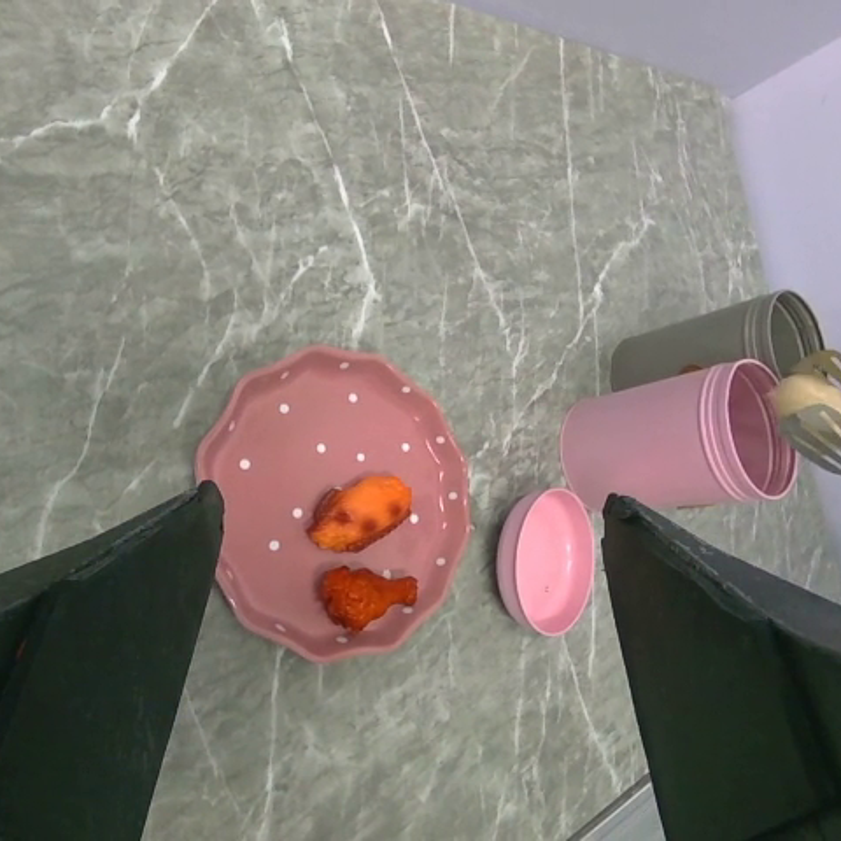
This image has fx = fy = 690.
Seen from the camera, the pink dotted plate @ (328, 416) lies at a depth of forty-five centimetres.
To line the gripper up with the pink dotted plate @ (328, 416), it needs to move seven centimetres to the left.
